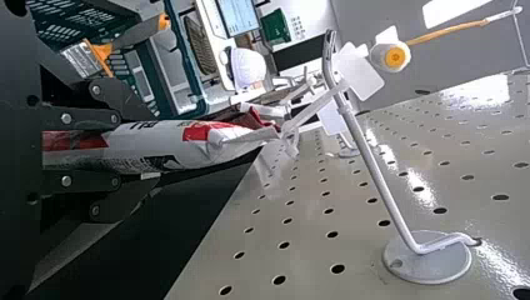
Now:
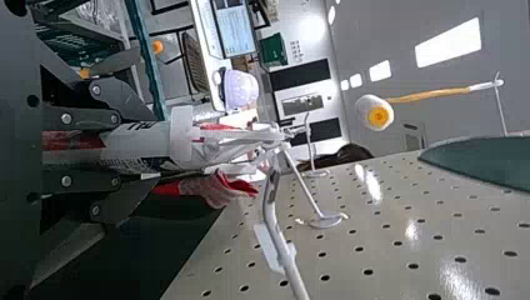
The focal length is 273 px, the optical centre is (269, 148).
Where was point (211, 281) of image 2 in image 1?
[258, 204]
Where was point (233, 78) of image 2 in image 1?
[239, 56]
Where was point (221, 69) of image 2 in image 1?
[227, 48]
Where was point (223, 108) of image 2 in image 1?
[232, 87]
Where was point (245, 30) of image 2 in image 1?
[246, 8]
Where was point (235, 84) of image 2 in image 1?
[242, 62]
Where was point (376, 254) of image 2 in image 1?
[408, 162]
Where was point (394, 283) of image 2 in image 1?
[429, 175]
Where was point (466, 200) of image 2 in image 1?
[490, 115]
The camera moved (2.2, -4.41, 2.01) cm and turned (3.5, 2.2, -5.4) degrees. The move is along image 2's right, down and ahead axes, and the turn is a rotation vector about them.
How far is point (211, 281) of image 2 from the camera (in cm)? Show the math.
Match in image 1: (258, 204)
Lens distortion: small
With the camera's turn undone = (258, 204) rotated by (-3.5, -2.2, 5.4) degrees = (241, 220)
Parallax in y = 220 - 281 = -61 px
Pixels from centre = 220 - 148 = 72 px
Depth = (focal length * move down - pixels from centre * move ahead) / parallax = (273 * (-4.41) - 72 * 2.01) / (-61) = (-1203.93 - 144.72) / (-61) = -1348.65 / (-61) = 22.1 cm
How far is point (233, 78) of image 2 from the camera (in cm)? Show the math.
Match in image 1: (239, 56)
Lens distortion: small
With the camera's turn undone = (239, 56) rotated by (-3.5, -2.2, 5.4) degrees = (237, 71)
Parallax in y = 71 - 78 = -7 px, too small to triangulate
Estimated depth: about 159.3 cm
